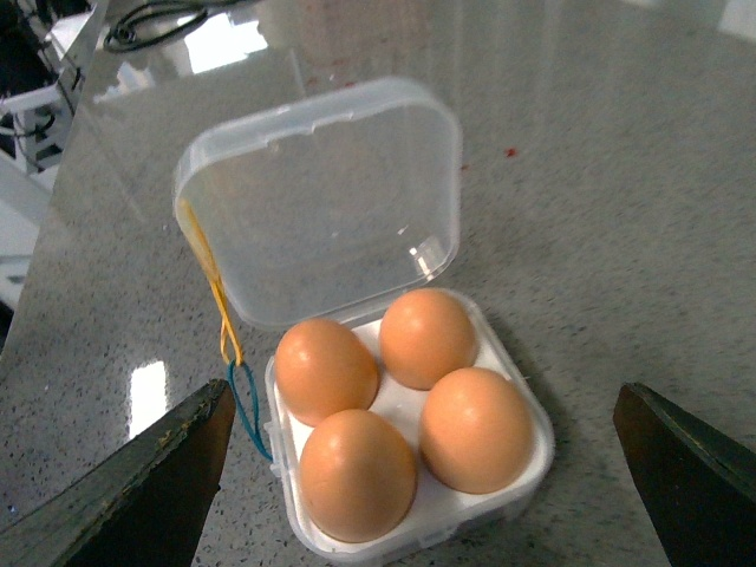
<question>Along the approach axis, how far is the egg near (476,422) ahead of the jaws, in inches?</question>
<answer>1.5 inches.</answer>
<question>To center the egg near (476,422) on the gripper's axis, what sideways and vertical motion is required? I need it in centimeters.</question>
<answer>Right: 2.4 centimeters; down: 4.6 centimeters.</answer>
